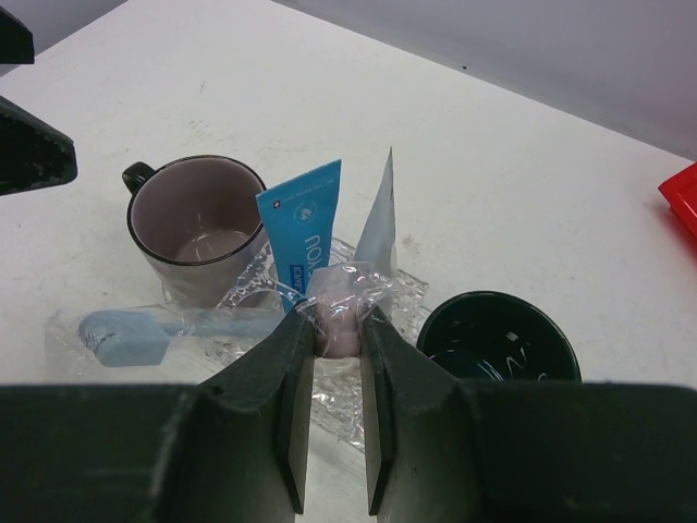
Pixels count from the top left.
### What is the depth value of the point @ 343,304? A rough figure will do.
0.13 m.

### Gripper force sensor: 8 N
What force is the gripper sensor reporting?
8 N

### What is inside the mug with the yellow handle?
Its handle is dark, not yellow, and it looks empty.

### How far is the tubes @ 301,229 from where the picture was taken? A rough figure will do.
0.23 m.

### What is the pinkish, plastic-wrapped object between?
The two gripper fingers

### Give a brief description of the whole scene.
A dark gripper reaches over a white surface and has a pinkish item in clear plastic between its fingers. Around it are a mug with a mauve interior, a dark green cup, a bright blue tube and a pale blue item in clear wrapping. Part of a red object shows at the right edge.

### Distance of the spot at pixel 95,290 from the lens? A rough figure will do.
0.34 m.

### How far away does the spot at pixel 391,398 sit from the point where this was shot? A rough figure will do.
0.08 m.

